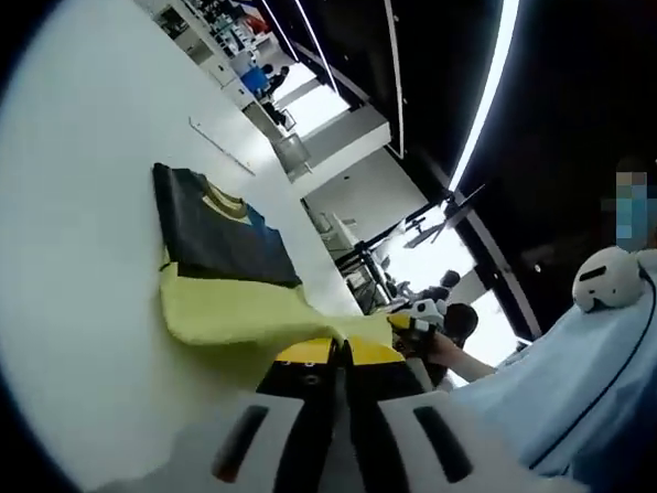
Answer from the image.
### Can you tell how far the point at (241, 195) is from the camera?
about 50.6 cm

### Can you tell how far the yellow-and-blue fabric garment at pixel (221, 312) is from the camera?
about 21.9 cm

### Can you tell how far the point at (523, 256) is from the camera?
about 278.2 cm

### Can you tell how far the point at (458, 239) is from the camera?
about 440.9 cm

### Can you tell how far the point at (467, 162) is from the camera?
about 247.5 cm

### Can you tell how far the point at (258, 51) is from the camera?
about 356.4 cm

